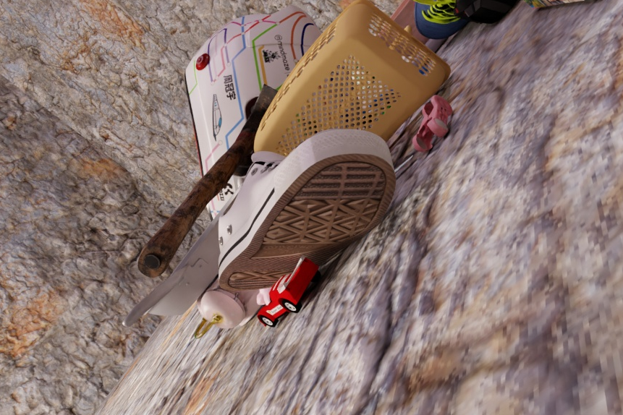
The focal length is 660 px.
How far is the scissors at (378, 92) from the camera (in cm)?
87.7
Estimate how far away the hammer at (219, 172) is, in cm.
67.5
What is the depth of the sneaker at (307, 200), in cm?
53.9
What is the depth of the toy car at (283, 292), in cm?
55.7
